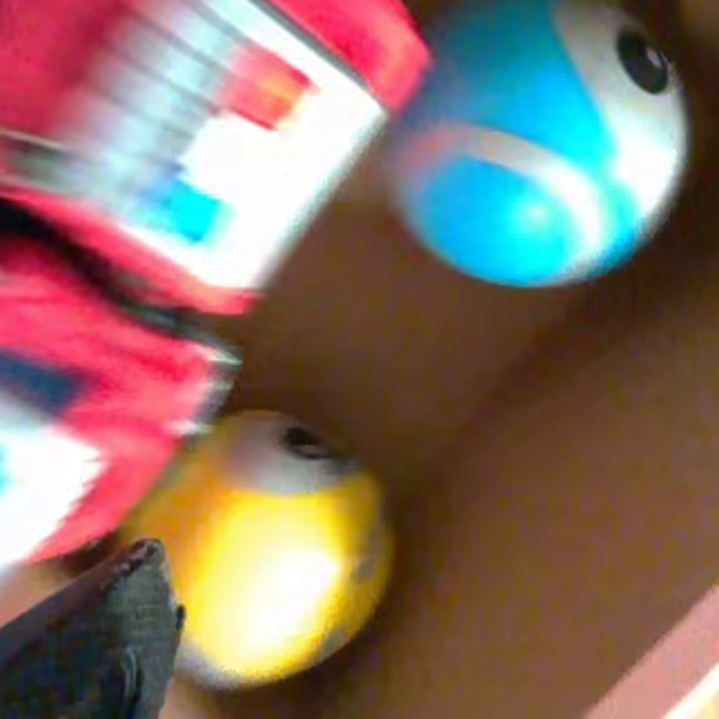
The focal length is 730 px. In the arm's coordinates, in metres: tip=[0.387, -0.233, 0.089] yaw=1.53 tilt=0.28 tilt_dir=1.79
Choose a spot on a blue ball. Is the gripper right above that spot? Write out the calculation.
Blue ball: pixel (537, 148)
Going straight down, the gripper lands at: (350, 306)
Offset right in the picture ≈ 0.030 m
Offset up in the picture ≈ 0.046 m
Picture right, in the arm's axes = (cos(yaw), sin(yaw)) = (cos(1.53), sin(1.53)) = (0.041, 0.999)
Picture up, in the arm's axes = (-sin(yaw), cos(yaw)) = (-0.999, 0.041)
Move = offset right · picture right + offset up · picture up = 0.030 · (0.041, 0.999) + 0.046 · (-0.999, 0.041) = (-0.045, 0.032) m
Target = tip + move = (0.387, -0.233) + (-0.045, 0.032) = (0.342, -0.201) m
Distance to move = √((-0.045)² + 0.032²) = 0.055 m
Lined up (within 0.02 m)? 0.055 ≥ 0.02, so no
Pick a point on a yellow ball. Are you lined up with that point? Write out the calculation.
Yellow ball: pixel (266, 519)
Going straight down, the gripper lands at: (350, 306)
Offset right in the picture ≈ -0.025 m
Offset up in the picture ≈ -0.028 m
Picture right, in the arm's axes = (cos(yaw), sin(yaw)) = (cos(1.53), sin(1.53)) = (0.041, 0.999)
Picture up, in the arm's axes = (-sin(yaw), cos(yaw)) = (-0.999, 0.041)
Move = offset right · picture right + offset up · picture up = -0.025 · (0.041, 0.999) + (-0.028) · (-0.999, 0.041) = (0.027, -0.026) m
Target = tip + move = (0.387, -0.233) + (0.027, -0.026) = (0.414, -0.259) m
Distance to move = √(0.027² + (-0.026)²) = 0.037 m
Lined up (within 0.02 m)? 0.037 ≥ 0.02, so no
